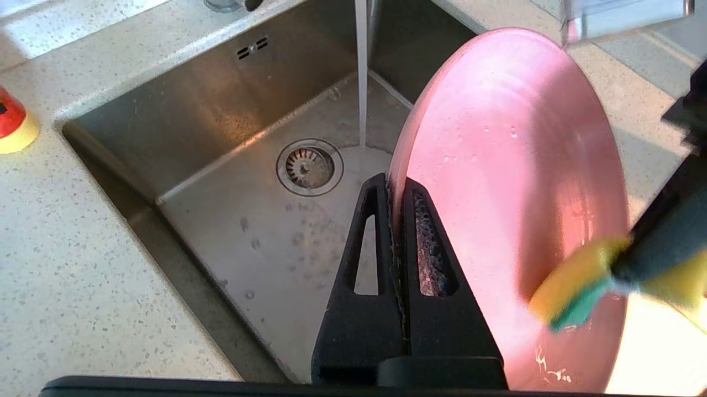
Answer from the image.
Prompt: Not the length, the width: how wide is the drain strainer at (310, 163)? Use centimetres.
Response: approximately 11.3 cm

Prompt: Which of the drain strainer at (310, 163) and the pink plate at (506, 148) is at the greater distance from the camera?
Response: the drain strainer

